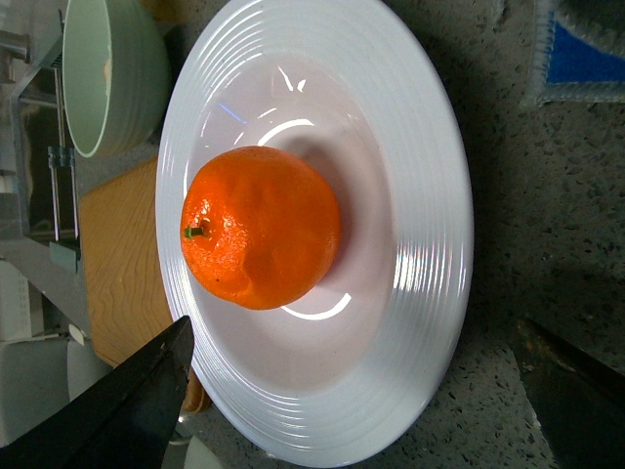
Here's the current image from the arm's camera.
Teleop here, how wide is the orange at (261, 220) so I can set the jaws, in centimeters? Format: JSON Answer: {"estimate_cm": 7.0}
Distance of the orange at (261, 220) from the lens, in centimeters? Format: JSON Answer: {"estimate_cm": 14.9}
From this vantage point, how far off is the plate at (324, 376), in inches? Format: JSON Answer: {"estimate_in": 6.8}
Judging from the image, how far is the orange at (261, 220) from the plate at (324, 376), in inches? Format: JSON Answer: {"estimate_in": 3.0}
